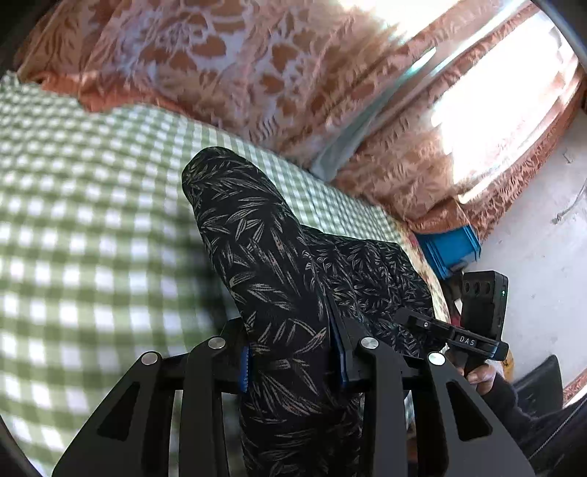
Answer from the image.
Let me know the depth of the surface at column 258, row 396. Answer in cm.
The surface at column 258, row 396 sits about 7.9 centimeters away.

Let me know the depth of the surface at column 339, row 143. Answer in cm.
The surface at column 339, row 143 sits about 46.4 centimeters away.

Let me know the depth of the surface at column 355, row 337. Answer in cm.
The surface at column 355, row 337 sits about 8.8 centimeters away.

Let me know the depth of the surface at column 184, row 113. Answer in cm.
The surface at column 184, row 113 sits about 33.9 centimeters away.

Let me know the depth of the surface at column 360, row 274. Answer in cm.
The surface at column 360, row 274 sits about 24.2 centimeters away.

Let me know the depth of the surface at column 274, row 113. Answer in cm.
The surface at column 274, row 113 sits about 39.3 centimeters away.

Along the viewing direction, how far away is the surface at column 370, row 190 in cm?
Looks like 63.3 centimeters.

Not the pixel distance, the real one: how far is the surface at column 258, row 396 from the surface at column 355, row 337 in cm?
It comes to 4.8 centimeters.

